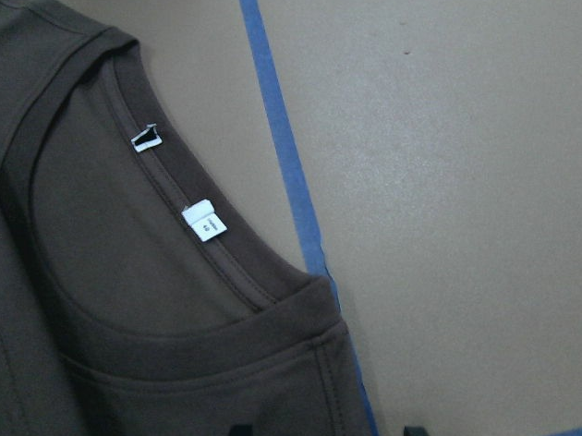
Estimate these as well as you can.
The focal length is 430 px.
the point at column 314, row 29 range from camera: 9.3 in
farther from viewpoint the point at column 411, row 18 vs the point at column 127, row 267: the point at column 411, row 18
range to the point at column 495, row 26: 9.0 in
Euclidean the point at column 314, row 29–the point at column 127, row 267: 6.3 in
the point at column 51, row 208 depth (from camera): 8.0 in
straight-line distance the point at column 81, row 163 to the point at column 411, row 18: 7.5 in
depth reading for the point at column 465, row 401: 6.2 in
